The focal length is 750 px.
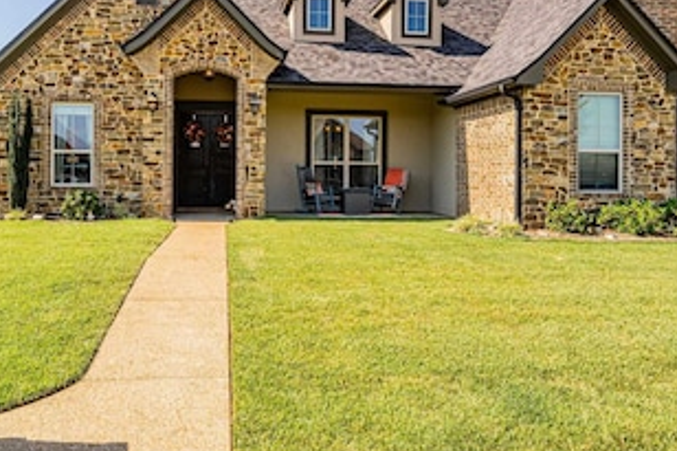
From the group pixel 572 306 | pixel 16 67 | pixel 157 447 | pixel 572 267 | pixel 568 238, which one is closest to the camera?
pixel 157 447

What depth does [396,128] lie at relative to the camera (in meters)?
18.8

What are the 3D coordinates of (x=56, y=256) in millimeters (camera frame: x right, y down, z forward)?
(-3664, 377, 9829)

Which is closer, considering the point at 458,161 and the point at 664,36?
the point at 664,36

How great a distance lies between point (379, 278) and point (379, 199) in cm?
924

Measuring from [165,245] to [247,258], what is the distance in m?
1.97

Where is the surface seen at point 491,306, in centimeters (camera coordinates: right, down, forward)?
(146, 76, 731)

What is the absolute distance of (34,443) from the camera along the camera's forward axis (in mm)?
4262

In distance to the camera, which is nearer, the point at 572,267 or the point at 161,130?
the point at 572,267

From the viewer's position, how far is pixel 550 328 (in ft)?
21.4

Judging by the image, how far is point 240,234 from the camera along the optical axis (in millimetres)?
12890

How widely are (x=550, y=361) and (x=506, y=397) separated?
87 cm

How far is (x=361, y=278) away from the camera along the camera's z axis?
8585 millimetres

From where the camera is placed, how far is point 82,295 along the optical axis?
7619mm

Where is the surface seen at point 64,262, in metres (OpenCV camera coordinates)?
(-3.36, 0.44, 9.30)

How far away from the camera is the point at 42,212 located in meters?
16.0

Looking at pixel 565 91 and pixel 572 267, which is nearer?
pixel 572 267

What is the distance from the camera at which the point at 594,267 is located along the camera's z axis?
9.73 metres

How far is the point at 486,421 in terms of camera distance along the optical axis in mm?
4430

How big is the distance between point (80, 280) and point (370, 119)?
11398 millimetres

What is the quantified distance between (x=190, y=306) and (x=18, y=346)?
1.80 m

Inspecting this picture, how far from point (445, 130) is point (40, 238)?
10041mm

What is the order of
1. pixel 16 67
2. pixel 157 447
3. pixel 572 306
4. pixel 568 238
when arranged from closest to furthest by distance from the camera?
pixel 157 447 < pixel 572 306 < pixel 568 238 < pixel 16 67
